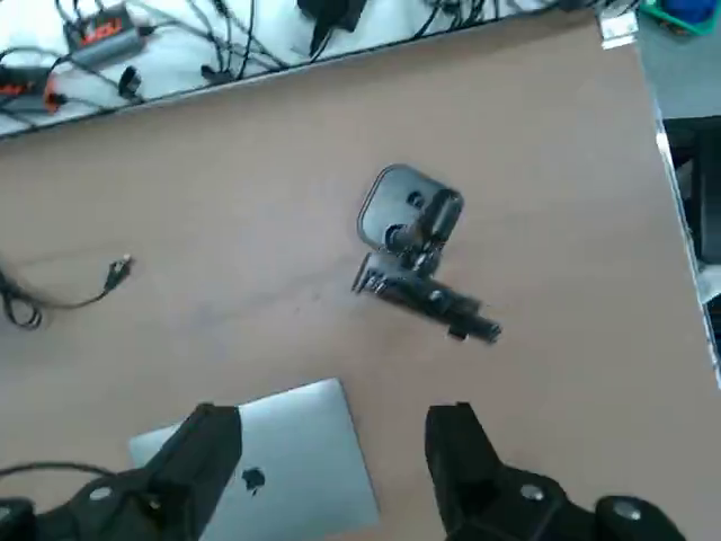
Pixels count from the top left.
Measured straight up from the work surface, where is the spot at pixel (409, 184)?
about 0.018 m
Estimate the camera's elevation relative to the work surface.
about 0.618 m
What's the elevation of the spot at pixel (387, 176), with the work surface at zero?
about 0.017 m
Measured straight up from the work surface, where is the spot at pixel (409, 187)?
about 0.018 m
